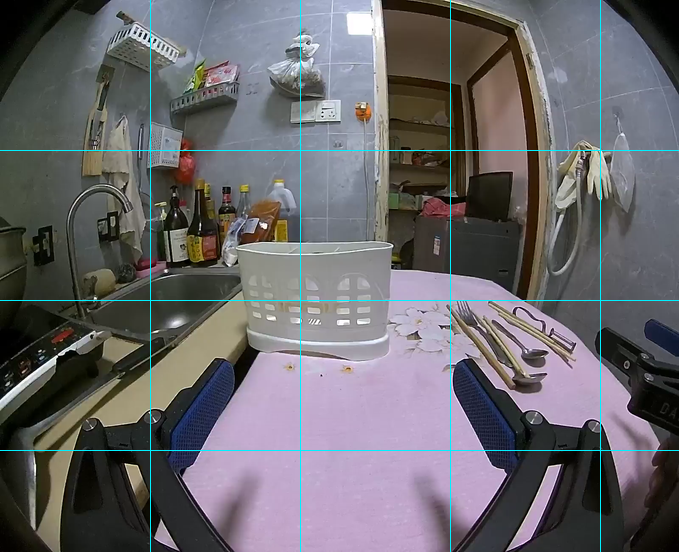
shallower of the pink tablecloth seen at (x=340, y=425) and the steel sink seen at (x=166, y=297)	The pink tablecloth
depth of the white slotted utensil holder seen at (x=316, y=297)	28.1 centimetres
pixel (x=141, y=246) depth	64.6 centimetres
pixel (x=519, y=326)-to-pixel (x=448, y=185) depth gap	163.6 centimetres
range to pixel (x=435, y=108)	179.6 centimetres
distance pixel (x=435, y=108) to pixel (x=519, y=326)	225.2 centimetres
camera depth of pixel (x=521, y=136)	103.0 centimetres
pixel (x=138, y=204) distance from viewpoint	56.6 centimetres
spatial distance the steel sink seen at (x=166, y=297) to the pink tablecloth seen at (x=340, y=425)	68.1 centimetres
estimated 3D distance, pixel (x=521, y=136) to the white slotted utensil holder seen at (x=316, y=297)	155.8 centimetres
